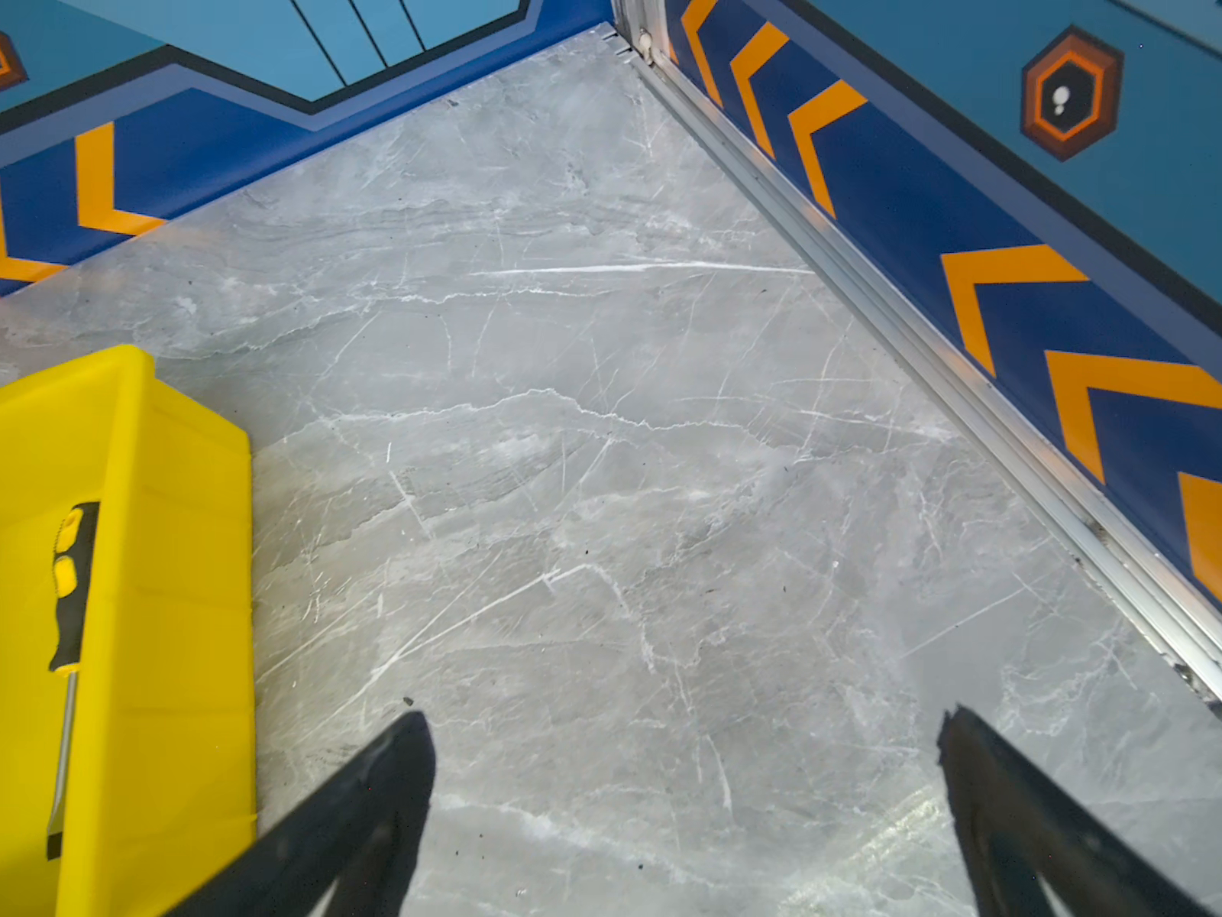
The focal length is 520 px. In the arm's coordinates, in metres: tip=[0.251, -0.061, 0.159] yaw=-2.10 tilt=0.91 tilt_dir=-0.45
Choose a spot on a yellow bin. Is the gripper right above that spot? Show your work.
Yellow bin: pixel (85, 431)
Going straight down, the gripper lands at: (719, 719)
Offset right in the image ≈ -0.327 m
Offset up in the image ≈ 0.130 m
Image right, in the arm's axes = (cos(yaw), sin(yaw)) = (cos(-2.10), sin(-2.10)) = (-0.505, -0.863)
Image up, in the arm's axes = (-sin(yaw), cos(yaw)) = (0.863, -0.505)
Move = offset right · image right + offset up · image up = -0.327 · (-0.505, -0.863) + 0.130 · (0.863, -0.505) = (0.277, 0.217) m
New position = tip + move = (0.251, -0.061) + (0.277, 0.217) = (0.528, 0.156) m
Distance to move = √(0.277² + 0.217²) = 0.352 m
Lined up (within 0.02 m)? 0.352 ≥ 0.02, so no
